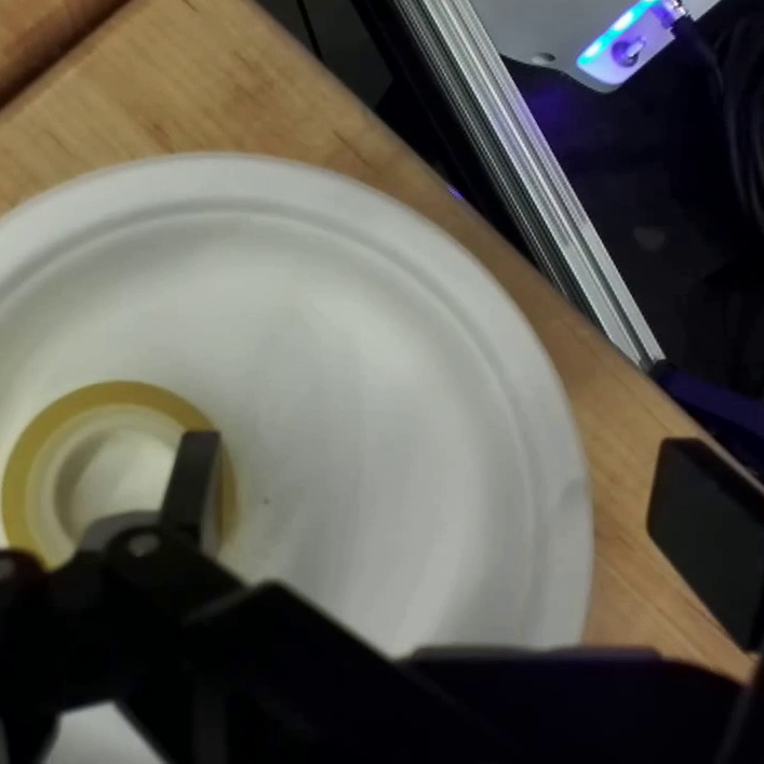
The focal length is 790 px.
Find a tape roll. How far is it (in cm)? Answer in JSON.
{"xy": [86, 473], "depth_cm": 16.8}
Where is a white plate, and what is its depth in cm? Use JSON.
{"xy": [230, 279], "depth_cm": 17.8}
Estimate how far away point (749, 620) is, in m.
0.129
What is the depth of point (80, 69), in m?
0.192
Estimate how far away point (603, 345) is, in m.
0.209
